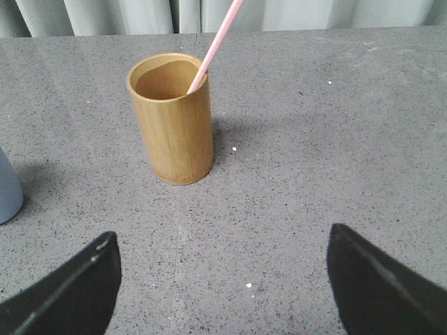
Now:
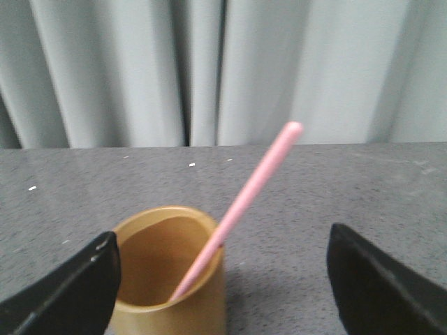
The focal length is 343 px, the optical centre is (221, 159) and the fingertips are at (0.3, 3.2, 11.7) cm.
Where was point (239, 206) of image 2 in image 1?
[217, 41]
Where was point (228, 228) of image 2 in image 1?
[211, 57]
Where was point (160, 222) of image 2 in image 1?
[164, 65]
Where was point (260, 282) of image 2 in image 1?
[236, 123]
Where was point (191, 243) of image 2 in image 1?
[187, 82]
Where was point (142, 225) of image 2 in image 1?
[152, 66]
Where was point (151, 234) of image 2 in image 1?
[159, 73]
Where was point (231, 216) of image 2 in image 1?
[213, 49]
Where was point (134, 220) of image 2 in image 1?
[144, 63]
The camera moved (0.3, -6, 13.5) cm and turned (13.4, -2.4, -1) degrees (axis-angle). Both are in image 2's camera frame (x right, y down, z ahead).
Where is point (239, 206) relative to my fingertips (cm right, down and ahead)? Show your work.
In image 1: (217, 41)
Lens distortion: small
Corrected for the turn = (217, 41) rotated by (-13.4, 2.4, 1) degrees = (233, 126)
Shift in y = 126 - 206 = -80 px
Pixels from centre = 126 - 159 = -33 px
Depth = (focal length * move down - pixels from centre * move ahead) / shift = (343 * (-6) - (-33) * 13.5) / (-80) = (-2058 - (-445.5)) / (-80) = -1612.5 / (-80) = 20.2 cm
Right of the camera = (x - centre x) * depth / focal length = (239 - 221) * 20.2 / 343 = 1.1 cm
Down from the camera = (y - centre y) * depth / focal length = (206 - 159) * 20.2 / 343 = 2.8 cm
From the fingertips = (right, down, depth) - fingertips = (1.1, 2.8, 20.2) - (0.3, 3.2, 11.7) = (0.8, -0.4, 8.5) cm
Would the fingertips close on that exact spot? no
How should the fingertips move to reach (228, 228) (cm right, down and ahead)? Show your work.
In image 1: (211, 57)
Lens distortion: small
Corrected for the turn = (211, 57) rotated by (-13.4, 2.4, 1) degrees = (227, 140)
Shift in y = 140 - 228 = -88 px
Pixels from centre = 140 - 159 = -19 px
Depth = (focal length * move down - pixels from centre * move ahead) / shift = (343 * (-6) - (-19) * 13.5) / (-88) = (-2058 - (-256.5)) / (-88) = -1801.5 / (-88) = 20.5 cm
Right of the camera = (x - centre x) * depth / focal length = (228 - 221) * 20.5 / 343 = 0.4 cm
Down from the camera = (y - centre y) * depth / focal length = (228 - 159) * 20.5 / 343 = 4.1 cm
From the fingertips = (right, down, depth) - fingertips = (0.4, 4.1, 20.5) - (0.3, 3.2, 11.7) = (0.1, 0.9, 8.8) cm
Would the fingertips close on that exact spot? no
